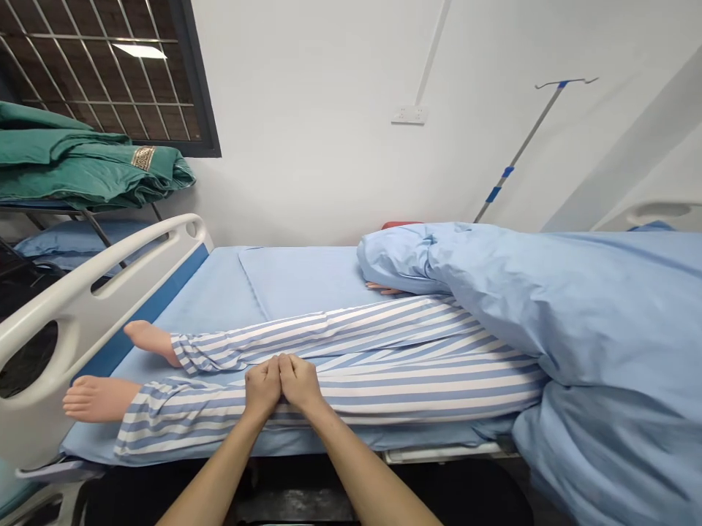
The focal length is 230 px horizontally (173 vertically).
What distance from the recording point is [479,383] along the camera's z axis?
0.464 meters

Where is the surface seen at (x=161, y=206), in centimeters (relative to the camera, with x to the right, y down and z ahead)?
(-107.4, -42.8, 112.2)

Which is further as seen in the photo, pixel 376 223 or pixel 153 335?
pixel 376 223

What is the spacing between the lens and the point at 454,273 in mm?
577

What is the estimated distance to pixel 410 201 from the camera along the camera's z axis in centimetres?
154.7

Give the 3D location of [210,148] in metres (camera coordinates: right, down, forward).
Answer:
(-0.732, -0.798, 1.072)

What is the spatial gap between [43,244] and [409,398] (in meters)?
1.907

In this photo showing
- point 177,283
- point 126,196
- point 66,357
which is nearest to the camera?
point 66,357

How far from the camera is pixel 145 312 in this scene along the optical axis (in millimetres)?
527

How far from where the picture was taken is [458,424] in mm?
494

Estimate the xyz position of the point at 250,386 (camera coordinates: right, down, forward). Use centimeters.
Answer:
(-16.6, 27.0, 35.2)

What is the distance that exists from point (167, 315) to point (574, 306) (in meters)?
0.903

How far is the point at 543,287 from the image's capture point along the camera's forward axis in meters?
0.453

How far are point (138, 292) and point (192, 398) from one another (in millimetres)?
366

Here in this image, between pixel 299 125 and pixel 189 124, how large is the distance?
0.614 m

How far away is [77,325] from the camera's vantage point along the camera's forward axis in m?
0.350

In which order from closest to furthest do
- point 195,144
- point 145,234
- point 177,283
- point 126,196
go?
1. point 145,234
2. point 177,283
3. point 126,196
4. point 195,144

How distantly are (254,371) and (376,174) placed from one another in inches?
56.26

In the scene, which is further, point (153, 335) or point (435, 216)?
point (435, 216)

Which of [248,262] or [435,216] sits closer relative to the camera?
[248,262]

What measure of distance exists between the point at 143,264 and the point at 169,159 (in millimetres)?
782

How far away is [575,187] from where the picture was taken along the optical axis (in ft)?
4.091

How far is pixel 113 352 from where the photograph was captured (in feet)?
1.399
